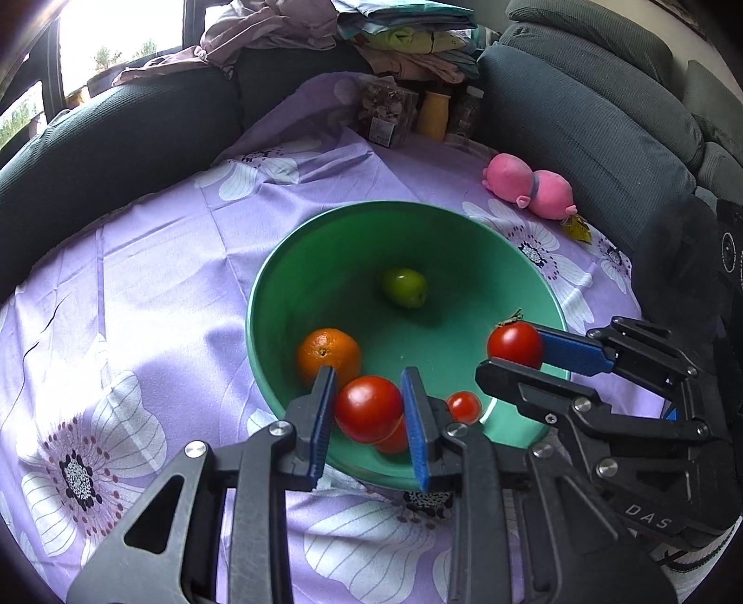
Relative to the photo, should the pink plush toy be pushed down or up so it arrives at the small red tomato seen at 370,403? down
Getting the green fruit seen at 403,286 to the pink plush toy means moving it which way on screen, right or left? right
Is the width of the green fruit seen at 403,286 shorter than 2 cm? no
